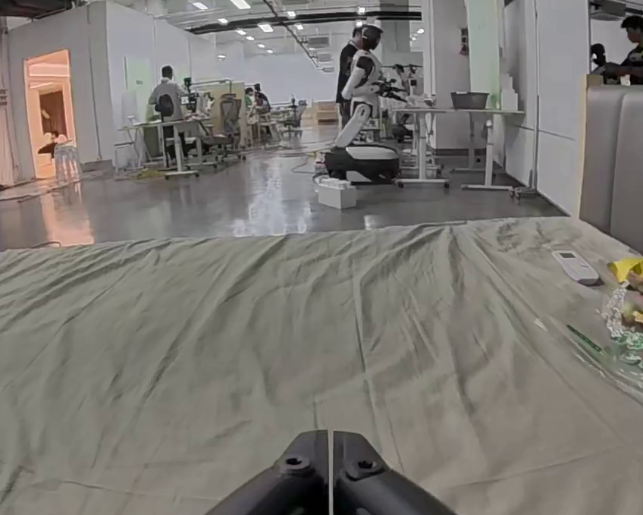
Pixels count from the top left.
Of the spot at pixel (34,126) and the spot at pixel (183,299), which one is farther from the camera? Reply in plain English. Between the spot at pixel (183,299) and the spot at pixel (34,126), the one lying at greater depth is the spot at pixel (34,126).
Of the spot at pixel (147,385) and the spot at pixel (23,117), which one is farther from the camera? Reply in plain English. Between the spot at pixel (23,117) and the spot at pixel (147,385), the one lying at greater depth is the spot at pixel (23,117).
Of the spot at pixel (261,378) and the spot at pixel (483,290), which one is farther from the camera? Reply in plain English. Between the spot at pixel (483,290) and the spot at pixel (261,378), the one lying at greater depth is the spot at pixel (483,290).
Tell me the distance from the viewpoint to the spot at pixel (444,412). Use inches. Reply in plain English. The spot at pixel (444,412) has a depth from the camera of 16.3 in.
